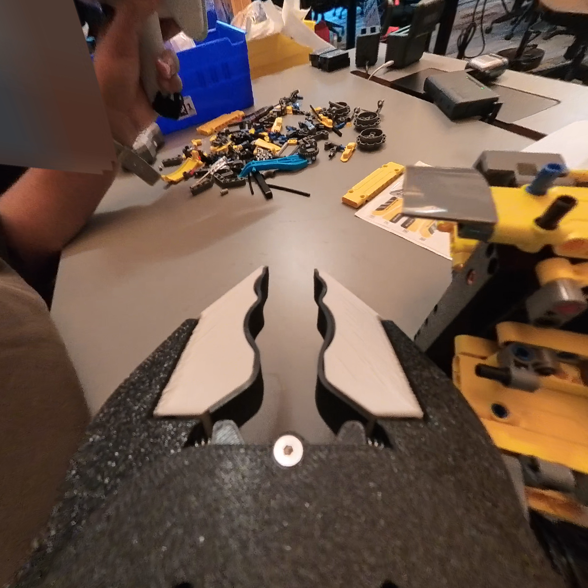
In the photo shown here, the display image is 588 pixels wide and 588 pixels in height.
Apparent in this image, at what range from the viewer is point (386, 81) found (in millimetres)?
489

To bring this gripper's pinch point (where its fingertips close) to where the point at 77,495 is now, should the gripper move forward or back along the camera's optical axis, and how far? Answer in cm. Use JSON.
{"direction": "back", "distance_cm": 10.4}

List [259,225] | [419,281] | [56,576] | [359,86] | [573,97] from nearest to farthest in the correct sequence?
[56,576]
[419,281]
[259,225]
[573,97]
[359,86]

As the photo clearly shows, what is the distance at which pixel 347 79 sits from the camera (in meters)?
0.518

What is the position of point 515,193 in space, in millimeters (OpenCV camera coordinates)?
(71, -32, 79)

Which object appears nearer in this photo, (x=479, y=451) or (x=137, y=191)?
(x=479, y=451)

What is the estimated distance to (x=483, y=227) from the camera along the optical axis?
7.4 centimetres

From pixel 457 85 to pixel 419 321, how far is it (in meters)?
0.416

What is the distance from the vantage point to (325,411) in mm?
79

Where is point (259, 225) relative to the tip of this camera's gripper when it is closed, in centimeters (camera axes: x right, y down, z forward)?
(-3.9, -6.4, 12.9)

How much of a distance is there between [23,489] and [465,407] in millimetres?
226

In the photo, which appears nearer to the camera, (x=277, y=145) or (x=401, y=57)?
(x=277, y=145)

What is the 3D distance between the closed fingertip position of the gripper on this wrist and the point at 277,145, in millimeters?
315

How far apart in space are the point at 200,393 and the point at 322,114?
0.488 metres

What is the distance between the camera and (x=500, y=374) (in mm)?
81

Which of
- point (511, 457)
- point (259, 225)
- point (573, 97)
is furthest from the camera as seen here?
point (573, 97)

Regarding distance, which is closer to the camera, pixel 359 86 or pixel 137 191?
pixel 137 191

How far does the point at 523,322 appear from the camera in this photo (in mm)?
90

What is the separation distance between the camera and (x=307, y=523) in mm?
42

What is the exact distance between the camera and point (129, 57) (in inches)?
9.98

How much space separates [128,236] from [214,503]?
13.30 inches

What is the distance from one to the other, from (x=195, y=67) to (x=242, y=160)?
21.5 cm

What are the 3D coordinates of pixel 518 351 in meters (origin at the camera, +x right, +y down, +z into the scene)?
(0.077, 0.020, 0.085)

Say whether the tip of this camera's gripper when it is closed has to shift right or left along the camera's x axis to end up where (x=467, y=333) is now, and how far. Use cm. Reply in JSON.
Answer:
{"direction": "right", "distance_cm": 8.1}

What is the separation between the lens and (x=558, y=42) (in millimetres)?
2492

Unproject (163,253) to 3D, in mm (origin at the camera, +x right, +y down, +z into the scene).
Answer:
(-145, -45, 275)

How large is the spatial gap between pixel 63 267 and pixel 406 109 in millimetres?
535
